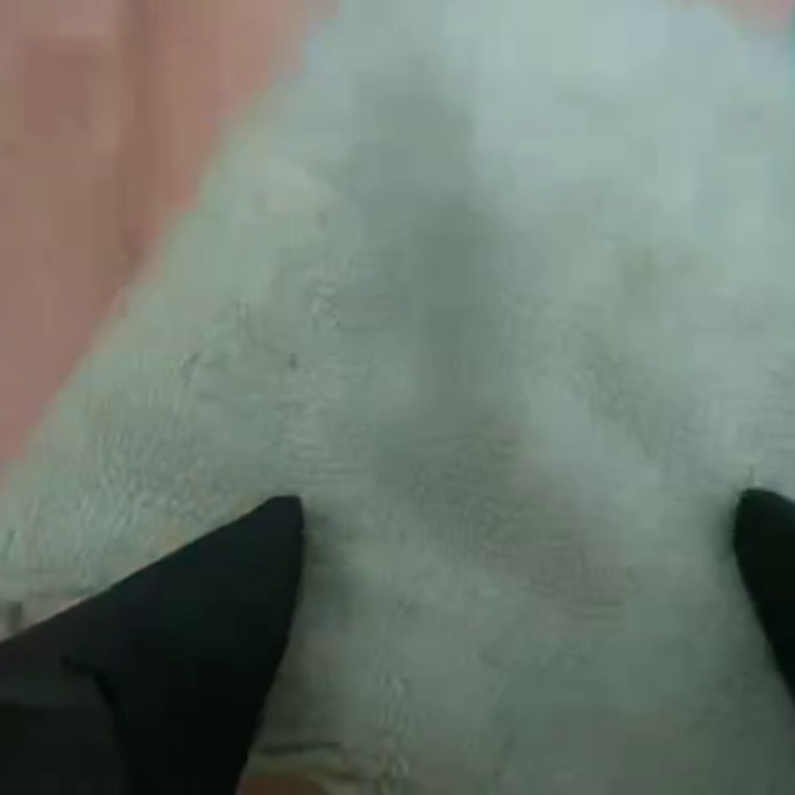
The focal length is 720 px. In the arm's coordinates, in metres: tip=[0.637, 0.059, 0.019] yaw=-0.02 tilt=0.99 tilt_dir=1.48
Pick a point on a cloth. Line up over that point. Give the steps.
Cloth: pixel (493, 330)
Going straight down, the gripper lands at: (517, 529)
Gap right in the image ≈ -0.004 m
Gap up in the image ≈ 0.037 m
Image right, in the arm's axes = (cos(yaw), sin(yaw)) = (cos(-0.02), sin(-0.02)) = (1.000, -0.020)
Image up, in the arm's axes = (-sin(yaw), cos(yaw)) = (0.020, 1.000)
Move = gap right × image right + gap up × image up = -0.004 × (1.000, -0.020) + 0.037 × (0.020, 1.000) = (-0.003, 0.037) m
Goal = tip + move = (0.637, 0.059) + (-0.003, 0.037) = (0.634, 0.096) m
Distance to move = √((-0.003)² + 0.037²) = 0.037 m
Already lined up (within 0.02 m)? 0.037 ≥ 0.02, so no
